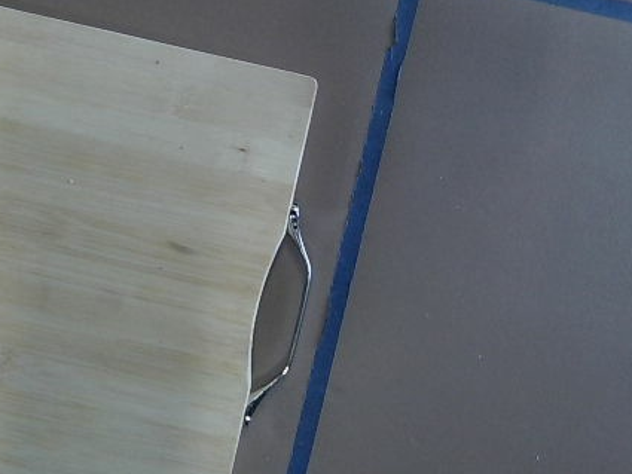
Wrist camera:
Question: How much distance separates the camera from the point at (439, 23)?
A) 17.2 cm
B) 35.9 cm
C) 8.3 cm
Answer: B

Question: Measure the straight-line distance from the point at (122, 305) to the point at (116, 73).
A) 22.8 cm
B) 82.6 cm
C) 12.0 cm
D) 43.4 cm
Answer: C

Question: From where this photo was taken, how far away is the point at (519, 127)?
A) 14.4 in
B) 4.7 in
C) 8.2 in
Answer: A

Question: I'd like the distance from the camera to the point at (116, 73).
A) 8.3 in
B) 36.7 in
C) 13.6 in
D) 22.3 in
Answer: C

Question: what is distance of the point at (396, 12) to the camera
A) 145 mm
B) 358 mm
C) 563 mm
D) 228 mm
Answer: B

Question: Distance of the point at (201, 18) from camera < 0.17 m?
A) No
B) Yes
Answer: A

